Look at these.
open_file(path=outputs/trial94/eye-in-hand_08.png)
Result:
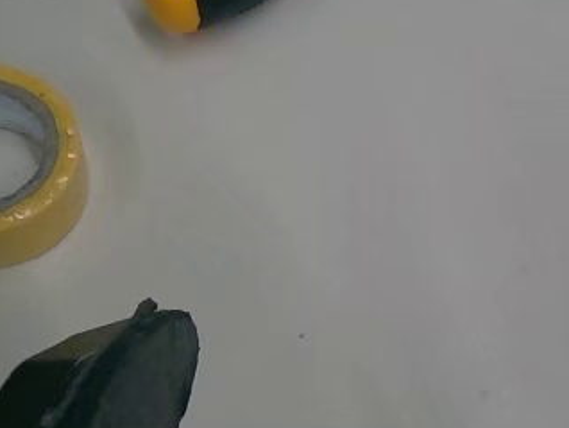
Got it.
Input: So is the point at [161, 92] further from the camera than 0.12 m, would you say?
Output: Yep
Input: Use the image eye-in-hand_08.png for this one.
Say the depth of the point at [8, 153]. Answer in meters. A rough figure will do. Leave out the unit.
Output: 0.21
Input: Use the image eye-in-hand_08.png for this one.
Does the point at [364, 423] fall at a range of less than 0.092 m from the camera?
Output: Nope
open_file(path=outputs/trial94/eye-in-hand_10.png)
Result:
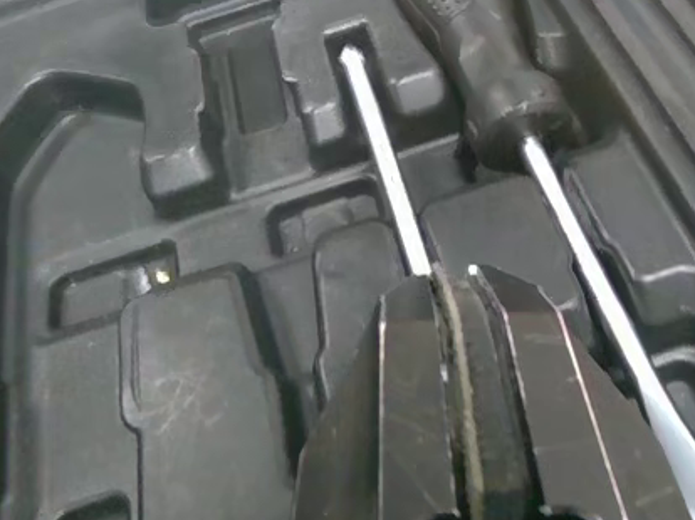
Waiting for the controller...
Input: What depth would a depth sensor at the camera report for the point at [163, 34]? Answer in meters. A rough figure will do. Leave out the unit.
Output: 0.16
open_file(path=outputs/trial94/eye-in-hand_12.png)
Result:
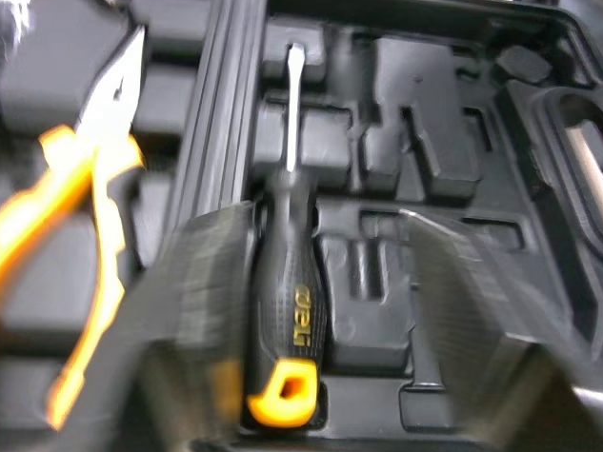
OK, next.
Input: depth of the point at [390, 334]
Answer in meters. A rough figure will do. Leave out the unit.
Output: 0.11
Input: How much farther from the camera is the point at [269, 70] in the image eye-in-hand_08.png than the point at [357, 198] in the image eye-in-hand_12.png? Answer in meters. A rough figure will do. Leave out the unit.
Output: 0.09
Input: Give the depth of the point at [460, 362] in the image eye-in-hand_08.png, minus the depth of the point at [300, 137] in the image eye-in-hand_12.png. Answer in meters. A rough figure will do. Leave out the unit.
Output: 0.06
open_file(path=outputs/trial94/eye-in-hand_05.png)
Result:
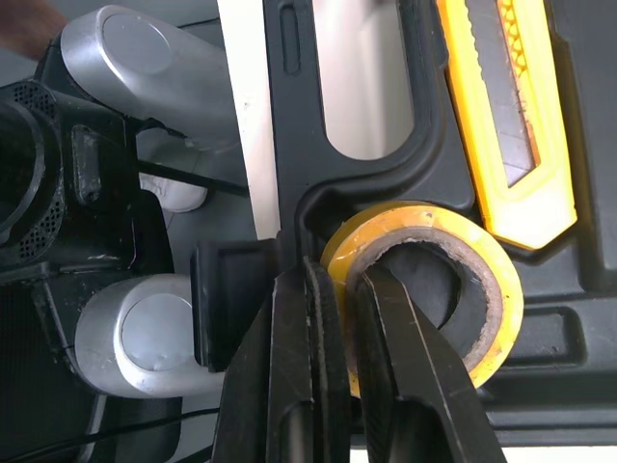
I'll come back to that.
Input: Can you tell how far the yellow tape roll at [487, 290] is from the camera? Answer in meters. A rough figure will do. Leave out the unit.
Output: 0.09
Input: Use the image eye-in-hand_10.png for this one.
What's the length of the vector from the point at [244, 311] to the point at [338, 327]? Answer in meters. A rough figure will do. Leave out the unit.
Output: 0.02
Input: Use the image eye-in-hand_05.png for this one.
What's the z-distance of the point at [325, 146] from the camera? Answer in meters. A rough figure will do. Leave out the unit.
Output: 0.11
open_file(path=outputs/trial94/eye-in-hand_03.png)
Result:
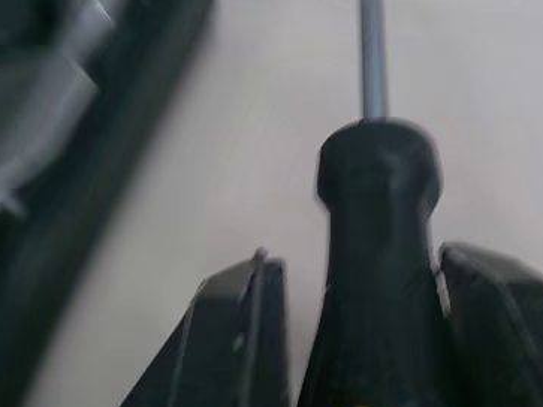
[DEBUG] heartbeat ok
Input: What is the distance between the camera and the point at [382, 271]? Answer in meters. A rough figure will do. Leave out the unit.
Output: 0.08
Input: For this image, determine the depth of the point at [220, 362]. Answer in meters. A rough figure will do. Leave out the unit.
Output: 0.06
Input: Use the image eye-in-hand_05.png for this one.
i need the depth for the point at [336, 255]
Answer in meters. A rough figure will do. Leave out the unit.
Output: 0.09
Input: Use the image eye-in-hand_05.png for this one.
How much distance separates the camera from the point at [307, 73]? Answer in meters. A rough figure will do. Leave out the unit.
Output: 0.12
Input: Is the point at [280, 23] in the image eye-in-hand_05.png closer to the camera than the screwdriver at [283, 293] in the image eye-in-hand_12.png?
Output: Nope
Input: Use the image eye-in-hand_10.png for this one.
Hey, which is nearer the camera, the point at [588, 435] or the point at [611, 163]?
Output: point at [588, 435]
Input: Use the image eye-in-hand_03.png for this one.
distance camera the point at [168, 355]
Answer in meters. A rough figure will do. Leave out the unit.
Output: 0.06
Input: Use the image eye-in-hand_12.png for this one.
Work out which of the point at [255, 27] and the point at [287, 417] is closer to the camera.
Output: point at [287, 417]
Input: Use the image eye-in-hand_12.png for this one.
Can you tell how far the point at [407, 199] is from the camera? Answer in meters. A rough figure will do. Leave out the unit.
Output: 0.14
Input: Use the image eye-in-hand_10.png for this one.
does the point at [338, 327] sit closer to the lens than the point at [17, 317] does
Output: Yep
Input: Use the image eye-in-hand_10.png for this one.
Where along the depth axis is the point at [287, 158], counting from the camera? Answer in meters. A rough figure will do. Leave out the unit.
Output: 0.15
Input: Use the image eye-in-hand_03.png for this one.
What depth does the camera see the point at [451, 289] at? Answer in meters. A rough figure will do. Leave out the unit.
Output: 0.08
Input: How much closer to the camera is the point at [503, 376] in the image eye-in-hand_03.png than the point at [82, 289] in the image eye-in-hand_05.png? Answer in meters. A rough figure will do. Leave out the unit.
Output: 0.21
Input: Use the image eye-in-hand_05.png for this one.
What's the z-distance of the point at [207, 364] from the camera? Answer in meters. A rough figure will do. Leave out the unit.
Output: 0.10
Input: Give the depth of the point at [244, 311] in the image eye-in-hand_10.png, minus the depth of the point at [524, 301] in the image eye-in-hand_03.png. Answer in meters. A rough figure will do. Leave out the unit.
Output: 0.06
